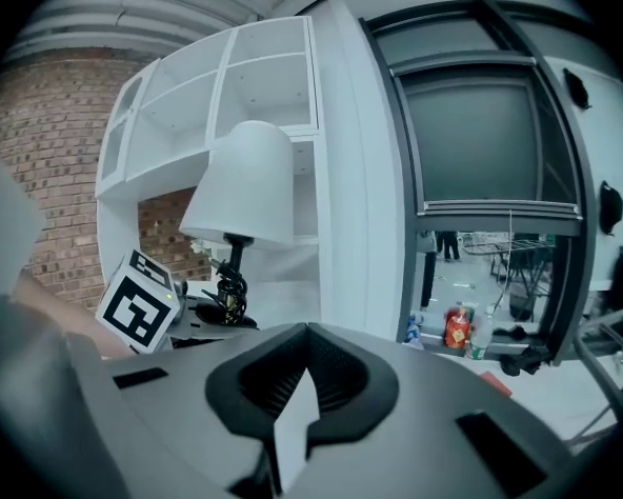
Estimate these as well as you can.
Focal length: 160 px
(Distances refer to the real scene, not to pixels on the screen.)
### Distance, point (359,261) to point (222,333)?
46cm

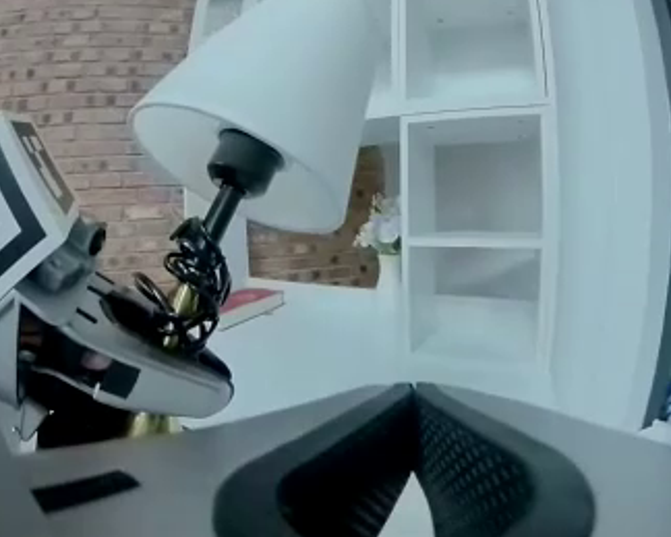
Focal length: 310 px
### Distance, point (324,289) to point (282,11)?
85cm

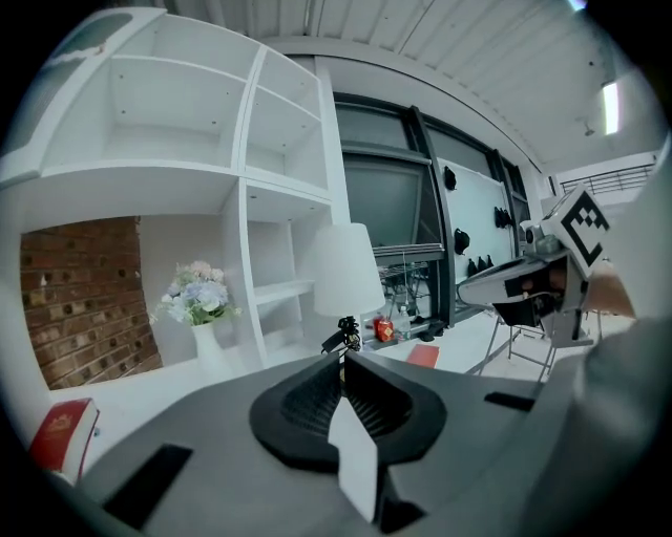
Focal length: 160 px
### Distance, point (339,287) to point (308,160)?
49cm

